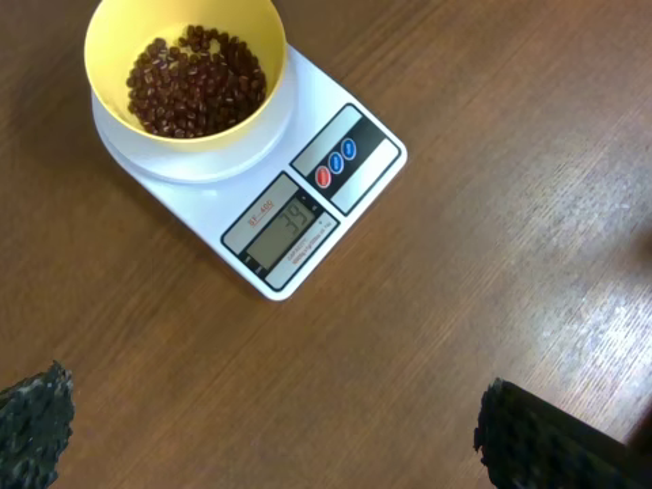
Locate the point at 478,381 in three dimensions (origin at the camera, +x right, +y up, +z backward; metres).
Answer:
(0.108, -0.098, -0.326)

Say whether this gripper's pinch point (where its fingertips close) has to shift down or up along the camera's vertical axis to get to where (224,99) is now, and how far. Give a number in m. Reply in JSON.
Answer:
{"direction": "up", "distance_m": 0.131}

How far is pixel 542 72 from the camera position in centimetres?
38.6

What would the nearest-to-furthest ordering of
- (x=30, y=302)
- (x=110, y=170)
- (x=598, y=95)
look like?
(x=30, y=302) → (x=110, y=170) → (x=598, y=95)

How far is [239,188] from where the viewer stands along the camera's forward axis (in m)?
0.304

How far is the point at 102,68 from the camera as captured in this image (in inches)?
10.16

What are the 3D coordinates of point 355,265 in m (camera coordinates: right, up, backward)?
(0.020, -0.015, -0.329)

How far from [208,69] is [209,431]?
246 millimetres

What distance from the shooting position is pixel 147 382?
292 millimetres

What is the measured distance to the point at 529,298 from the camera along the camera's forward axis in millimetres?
344

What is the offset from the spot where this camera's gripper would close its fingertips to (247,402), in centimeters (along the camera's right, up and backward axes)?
(-4.4, -7.5, -20.4)

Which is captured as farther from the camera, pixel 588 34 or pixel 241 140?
pixel 588 34

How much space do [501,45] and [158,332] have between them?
0.361 meters

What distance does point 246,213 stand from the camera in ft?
0.993

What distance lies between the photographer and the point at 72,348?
0.946 feet

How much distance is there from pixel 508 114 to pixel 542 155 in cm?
4.2

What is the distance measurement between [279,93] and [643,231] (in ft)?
0.994

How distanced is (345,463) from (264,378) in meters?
0.079

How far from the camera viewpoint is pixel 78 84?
12.87 inches

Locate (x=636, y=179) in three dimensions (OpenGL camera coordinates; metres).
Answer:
(0.248, 0.052, -0.377)

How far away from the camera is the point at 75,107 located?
0.323 metres

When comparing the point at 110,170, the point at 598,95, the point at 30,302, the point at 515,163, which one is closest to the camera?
the point at 30,302

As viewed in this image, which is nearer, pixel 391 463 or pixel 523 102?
pixel 391 463

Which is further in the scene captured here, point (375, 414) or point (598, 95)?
point (598, 95)

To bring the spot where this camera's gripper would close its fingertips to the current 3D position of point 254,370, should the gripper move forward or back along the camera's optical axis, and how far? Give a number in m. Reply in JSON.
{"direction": "forward", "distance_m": 0.209}

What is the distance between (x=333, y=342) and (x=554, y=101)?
0.271m

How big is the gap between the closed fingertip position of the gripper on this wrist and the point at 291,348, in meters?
0.220
